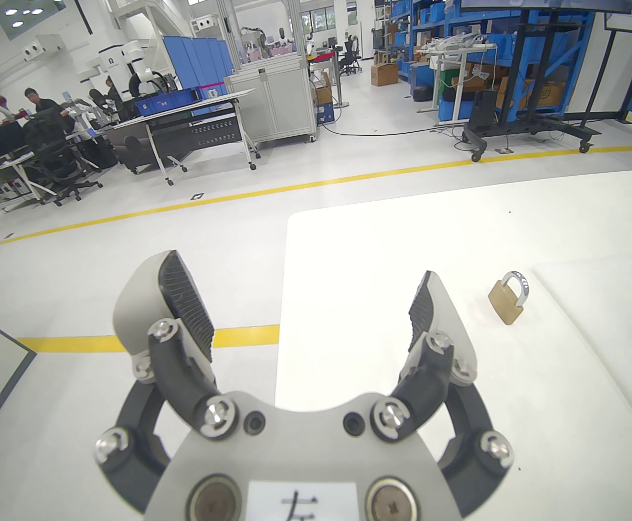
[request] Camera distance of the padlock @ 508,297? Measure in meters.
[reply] 0.267
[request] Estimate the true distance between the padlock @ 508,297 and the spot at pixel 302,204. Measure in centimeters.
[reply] 165.8
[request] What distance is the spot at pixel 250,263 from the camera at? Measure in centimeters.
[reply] 146.1
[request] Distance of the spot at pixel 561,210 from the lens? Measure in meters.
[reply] 0.381
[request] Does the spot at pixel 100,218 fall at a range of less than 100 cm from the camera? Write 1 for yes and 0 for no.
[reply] 0
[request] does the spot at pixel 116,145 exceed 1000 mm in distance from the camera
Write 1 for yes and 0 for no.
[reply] 1
